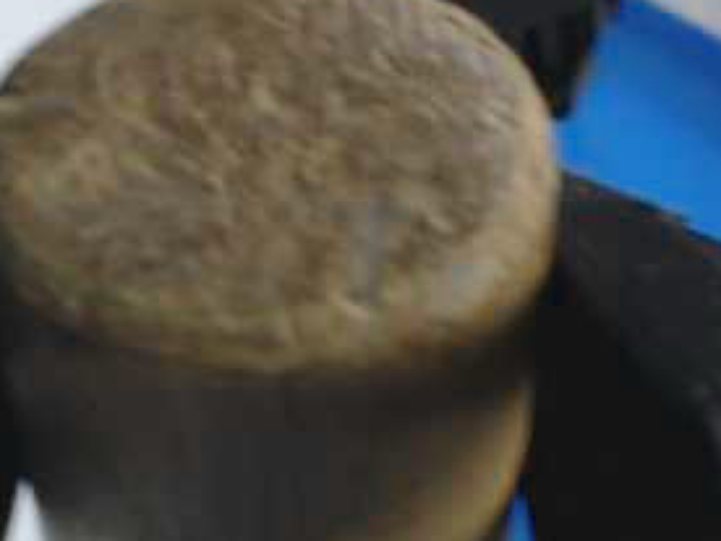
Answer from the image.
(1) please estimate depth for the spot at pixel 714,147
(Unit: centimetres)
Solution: roughly 72.3 cm
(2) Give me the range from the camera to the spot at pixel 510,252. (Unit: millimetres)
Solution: roughly 117 mm
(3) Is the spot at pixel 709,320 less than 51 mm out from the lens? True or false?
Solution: false
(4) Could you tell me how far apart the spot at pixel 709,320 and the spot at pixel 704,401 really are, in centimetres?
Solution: roughly 1.5 cm
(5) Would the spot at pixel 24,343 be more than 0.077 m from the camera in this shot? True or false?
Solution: true
